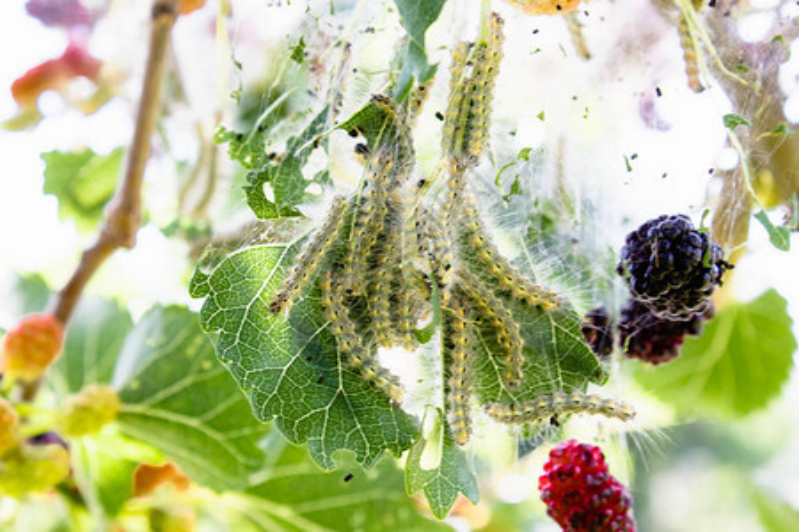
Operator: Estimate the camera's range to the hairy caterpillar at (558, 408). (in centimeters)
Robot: About 22.3 cm.
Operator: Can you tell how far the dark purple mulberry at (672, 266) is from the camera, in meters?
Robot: Around 0.224 m.
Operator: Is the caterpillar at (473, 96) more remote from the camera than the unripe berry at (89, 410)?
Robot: No
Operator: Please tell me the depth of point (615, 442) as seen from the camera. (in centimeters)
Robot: It's roughly 25.5 cm from the lens.
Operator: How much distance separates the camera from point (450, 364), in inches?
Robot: Roughly 8.5 in from the viewpoint.
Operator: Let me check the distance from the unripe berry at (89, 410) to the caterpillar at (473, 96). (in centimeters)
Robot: 9.4 cm
